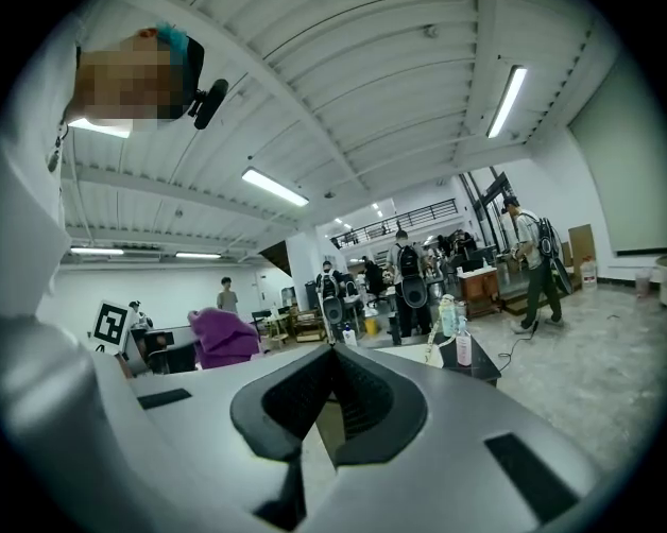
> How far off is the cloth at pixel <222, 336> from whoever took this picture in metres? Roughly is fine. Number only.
0.2
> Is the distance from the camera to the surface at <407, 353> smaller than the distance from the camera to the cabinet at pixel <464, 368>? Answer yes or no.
no
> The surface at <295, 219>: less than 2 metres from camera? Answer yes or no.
no
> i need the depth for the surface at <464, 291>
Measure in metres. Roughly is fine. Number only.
2.2
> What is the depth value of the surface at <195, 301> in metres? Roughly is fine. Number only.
3.7
